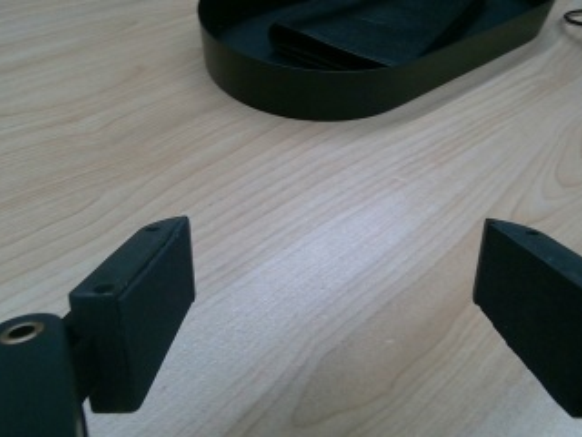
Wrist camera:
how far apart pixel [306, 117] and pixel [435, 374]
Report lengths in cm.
My estimate is 14.7 cm.

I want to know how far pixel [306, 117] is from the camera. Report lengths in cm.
I'd say 22.2 cm.

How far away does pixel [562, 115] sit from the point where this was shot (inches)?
Pixel [562, 115] sits about 9.3 in away.

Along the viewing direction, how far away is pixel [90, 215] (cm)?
About 17.6 cm.

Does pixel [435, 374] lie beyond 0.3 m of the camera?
No

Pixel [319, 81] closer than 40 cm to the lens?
Yes

